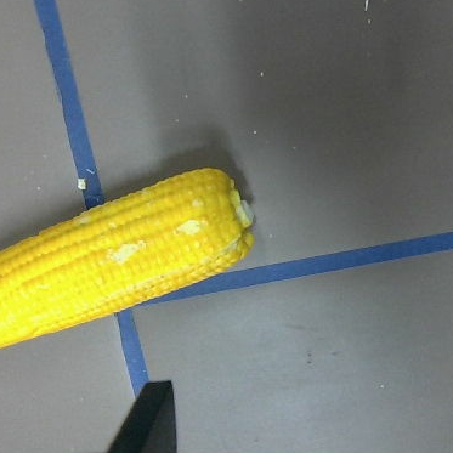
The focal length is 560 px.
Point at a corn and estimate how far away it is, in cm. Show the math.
Position in the image: (151, 243)
Edges: (56, 226), (92, 318)
Size in the image = √((92 - 56)² + (318 - 226)²) = 99 px
True size ≈ 4.6 cm
Depth = focal length × true size / size in the image = 560 × 4.6 / 99 = 26.0 cm
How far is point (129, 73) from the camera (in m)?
0.284
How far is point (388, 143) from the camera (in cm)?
30.0
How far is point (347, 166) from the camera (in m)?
0.301
